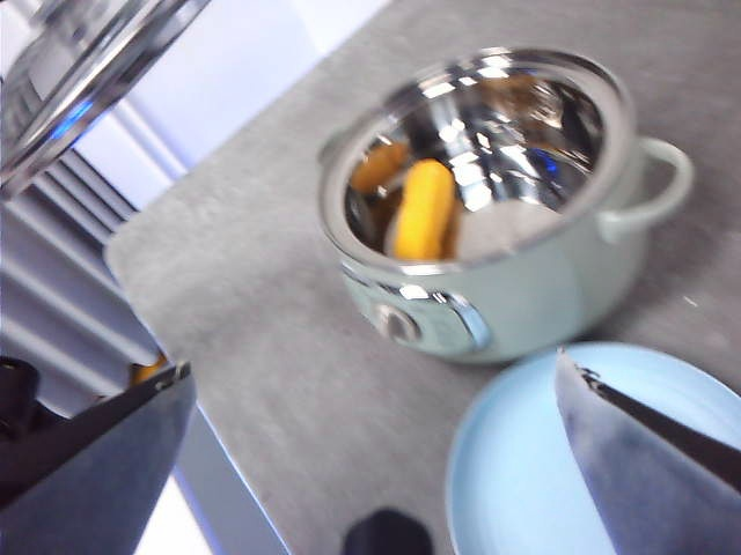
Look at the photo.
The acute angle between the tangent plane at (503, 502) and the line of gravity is 88 degrees.
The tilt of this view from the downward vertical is 45 degrees.
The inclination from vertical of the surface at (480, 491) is 65 degrees.
